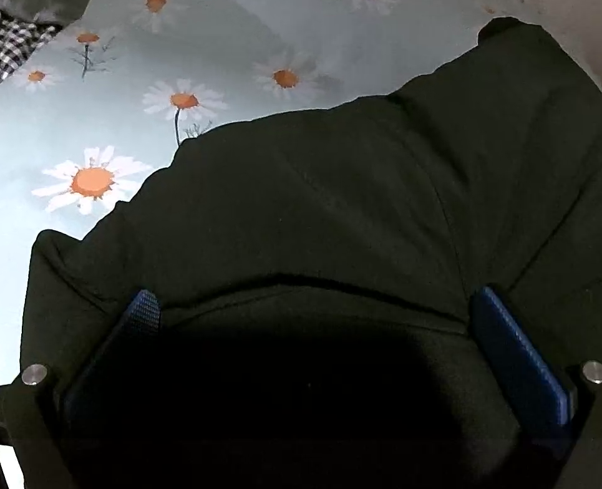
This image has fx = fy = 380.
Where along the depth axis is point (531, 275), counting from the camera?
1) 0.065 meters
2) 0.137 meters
2
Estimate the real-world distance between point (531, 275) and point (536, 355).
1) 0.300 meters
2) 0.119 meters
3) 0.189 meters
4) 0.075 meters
4
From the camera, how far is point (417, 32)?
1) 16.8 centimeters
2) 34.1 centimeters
2
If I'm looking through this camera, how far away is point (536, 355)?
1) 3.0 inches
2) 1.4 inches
1
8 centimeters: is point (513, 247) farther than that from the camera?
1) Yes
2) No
1
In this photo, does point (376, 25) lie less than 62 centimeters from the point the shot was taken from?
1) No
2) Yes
2
